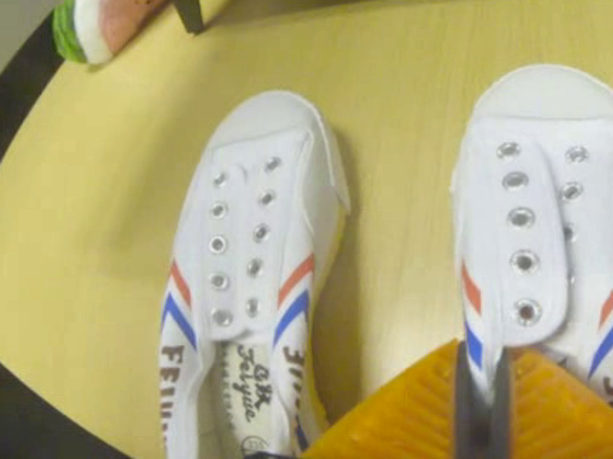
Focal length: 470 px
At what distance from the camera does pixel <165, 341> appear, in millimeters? About 206 mm.
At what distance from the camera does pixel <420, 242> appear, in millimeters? About 210 mm.
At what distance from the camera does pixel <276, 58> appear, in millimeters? About 324 mm.
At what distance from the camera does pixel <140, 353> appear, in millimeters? About 279 mm.
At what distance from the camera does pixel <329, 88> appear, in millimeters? About 283 mm.
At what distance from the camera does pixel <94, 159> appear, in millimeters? About 398 mm.
